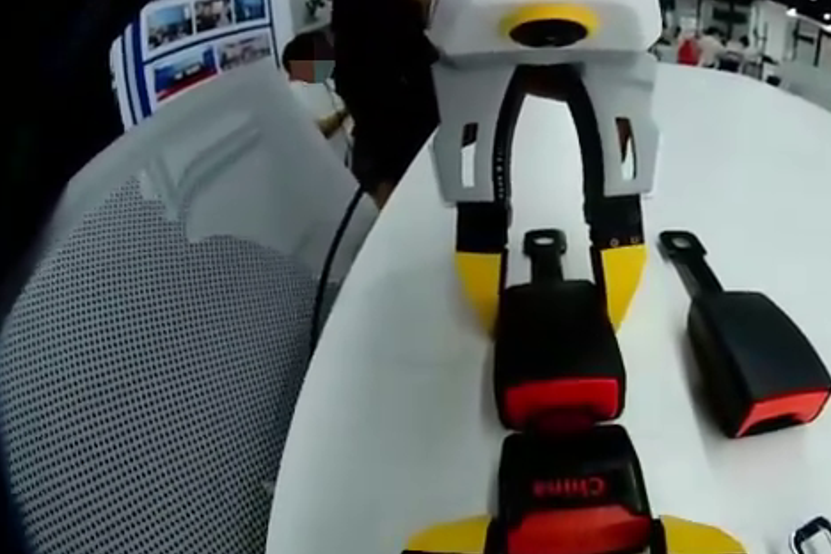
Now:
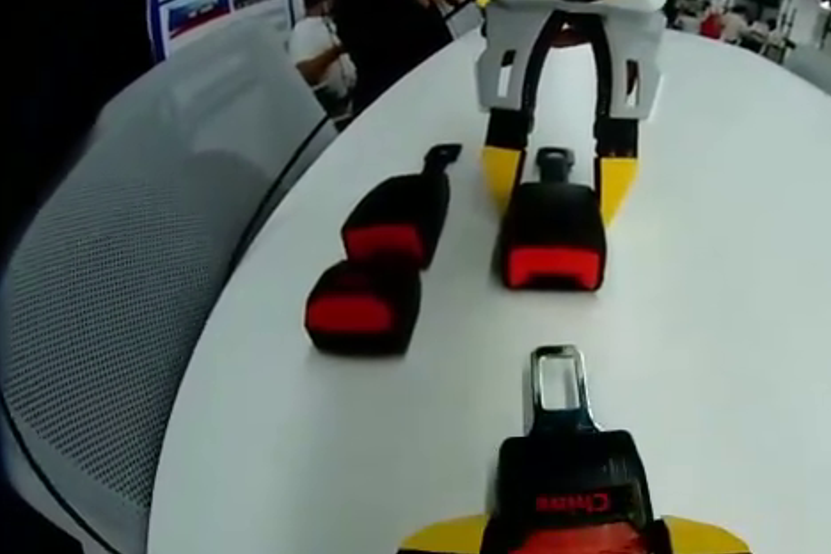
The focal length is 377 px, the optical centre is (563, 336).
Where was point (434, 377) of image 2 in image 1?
out of view
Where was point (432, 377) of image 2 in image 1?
out of view
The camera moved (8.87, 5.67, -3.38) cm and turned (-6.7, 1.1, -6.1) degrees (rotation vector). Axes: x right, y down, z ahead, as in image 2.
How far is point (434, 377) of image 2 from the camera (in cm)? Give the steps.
Same point in image 1: out of view, so can't triangulate
Depth by eye ≈ 15.8 cm
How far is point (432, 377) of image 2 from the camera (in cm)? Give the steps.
Same point in image 1: out of view, so can't triangulate
Depth by eye ≈ 15.8 cm
